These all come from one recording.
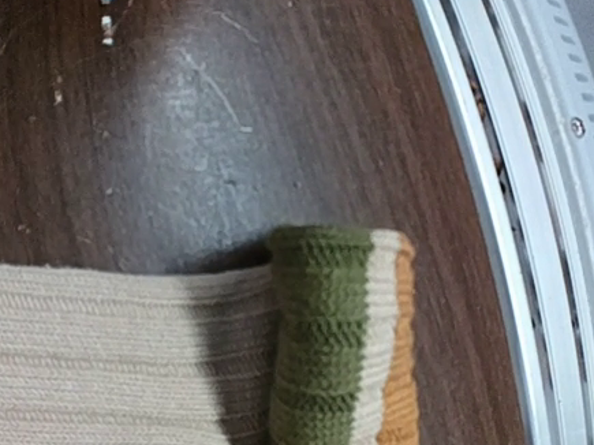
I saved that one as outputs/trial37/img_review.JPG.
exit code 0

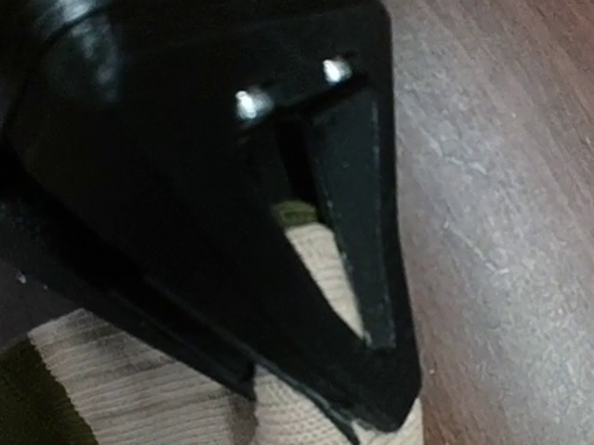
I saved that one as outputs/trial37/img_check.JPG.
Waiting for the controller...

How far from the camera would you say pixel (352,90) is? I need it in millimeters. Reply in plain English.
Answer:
Estimated at 75 millimetres.
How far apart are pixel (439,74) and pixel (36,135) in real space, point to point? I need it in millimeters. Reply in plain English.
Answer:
Best guess: 104 millimetres.
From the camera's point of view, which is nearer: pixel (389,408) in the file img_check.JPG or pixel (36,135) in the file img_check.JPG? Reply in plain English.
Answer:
I'd say pixel (36,135) in the file img_check.JPG.
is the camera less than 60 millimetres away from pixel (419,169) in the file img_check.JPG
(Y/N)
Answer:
N
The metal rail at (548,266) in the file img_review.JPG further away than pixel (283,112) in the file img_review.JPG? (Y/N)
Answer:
Y
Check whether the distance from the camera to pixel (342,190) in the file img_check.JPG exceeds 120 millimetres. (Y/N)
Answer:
N
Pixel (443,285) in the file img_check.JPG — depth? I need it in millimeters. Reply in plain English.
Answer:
Around 107 millimetres.
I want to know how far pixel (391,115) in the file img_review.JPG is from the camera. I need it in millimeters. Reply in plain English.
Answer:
It's 132 millimetres away.
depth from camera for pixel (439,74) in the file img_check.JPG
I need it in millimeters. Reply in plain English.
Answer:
Its depth is about 117 millimetres.
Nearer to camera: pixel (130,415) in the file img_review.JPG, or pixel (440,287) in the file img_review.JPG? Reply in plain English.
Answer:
Pixel (130,415) in the file img_review.JPG is closer to the camera.
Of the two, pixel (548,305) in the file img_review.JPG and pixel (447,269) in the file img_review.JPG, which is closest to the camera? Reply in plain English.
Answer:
Pixel (447,269) in the file img_review.JPG is closer to the camera.
